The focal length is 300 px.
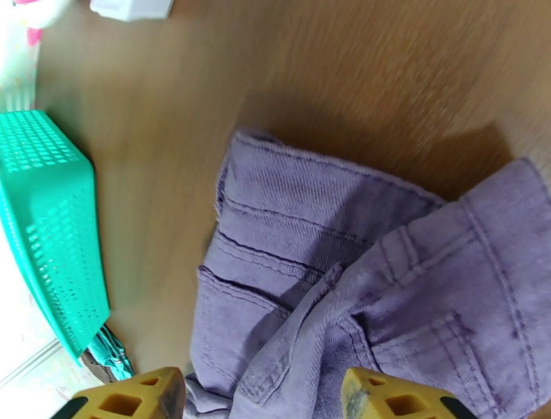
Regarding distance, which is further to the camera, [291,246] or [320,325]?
[291,246]

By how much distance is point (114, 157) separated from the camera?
0.712ft

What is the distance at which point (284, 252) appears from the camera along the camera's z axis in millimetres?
142

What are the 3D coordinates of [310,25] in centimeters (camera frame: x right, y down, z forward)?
(1.5, -8.0, 10.6)

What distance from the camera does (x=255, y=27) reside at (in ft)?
0.389

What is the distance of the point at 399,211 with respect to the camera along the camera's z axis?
4.26 inches

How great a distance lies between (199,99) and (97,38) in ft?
0.464

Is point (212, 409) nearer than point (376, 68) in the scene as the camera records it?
No

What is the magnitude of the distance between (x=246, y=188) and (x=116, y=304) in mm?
342

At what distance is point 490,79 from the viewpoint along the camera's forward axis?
0.254 ft

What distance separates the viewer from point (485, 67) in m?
0.077

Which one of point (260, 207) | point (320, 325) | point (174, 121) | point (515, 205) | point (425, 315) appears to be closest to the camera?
point (515, 205)

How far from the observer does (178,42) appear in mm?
143

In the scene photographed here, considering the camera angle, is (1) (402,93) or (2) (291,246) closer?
(1) (402,93)

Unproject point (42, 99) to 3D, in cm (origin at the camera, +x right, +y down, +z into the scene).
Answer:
(-33.1, -16.6, 28.7)

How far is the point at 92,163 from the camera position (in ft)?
0.804

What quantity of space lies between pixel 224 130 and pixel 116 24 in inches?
5.49

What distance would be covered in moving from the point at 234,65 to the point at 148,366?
48.3cm

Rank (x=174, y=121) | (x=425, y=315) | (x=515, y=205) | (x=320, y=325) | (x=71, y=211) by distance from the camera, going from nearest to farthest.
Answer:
(x=515, y=205)
(x=425, y=315)
(x=320, y=325)
(x=174, y=121)
(x=71, y=211)

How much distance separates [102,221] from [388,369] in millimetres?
296

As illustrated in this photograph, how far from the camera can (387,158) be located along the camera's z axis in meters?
0.114

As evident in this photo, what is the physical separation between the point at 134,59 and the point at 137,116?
4.3 cm

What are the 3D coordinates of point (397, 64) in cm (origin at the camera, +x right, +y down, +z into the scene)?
(4.8, -5.7, 9.6)
